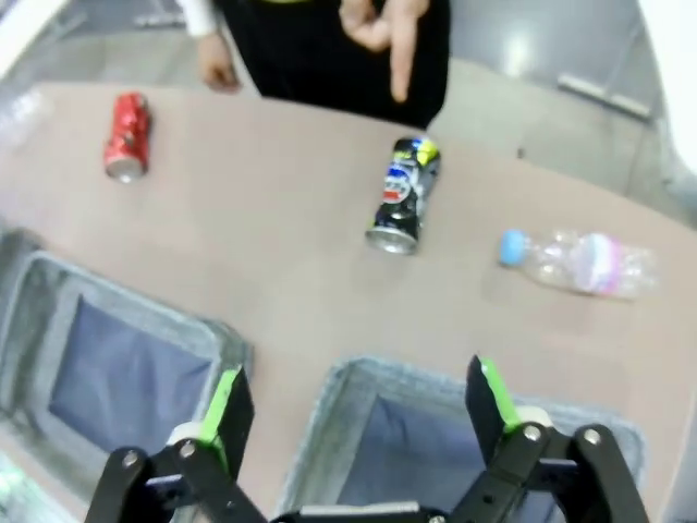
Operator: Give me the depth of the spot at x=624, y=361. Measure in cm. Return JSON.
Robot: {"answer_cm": 33.6}
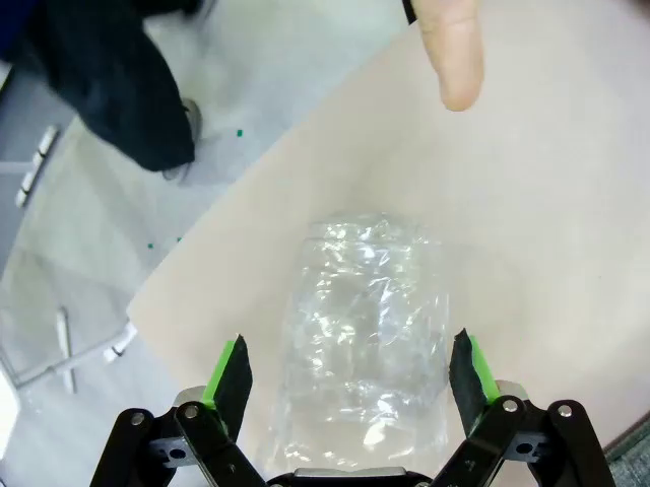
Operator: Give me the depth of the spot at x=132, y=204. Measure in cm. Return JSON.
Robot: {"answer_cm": 125.1}
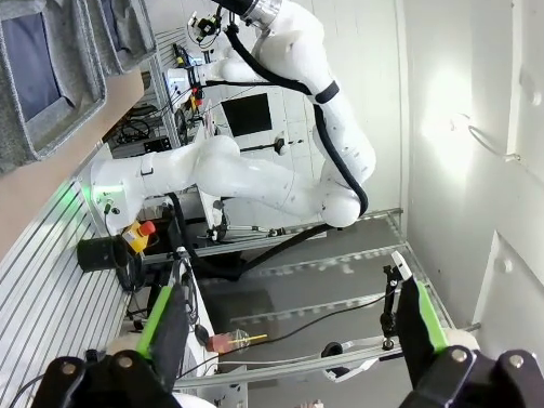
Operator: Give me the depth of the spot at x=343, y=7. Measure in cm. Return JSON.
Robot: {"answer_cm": 331.0}
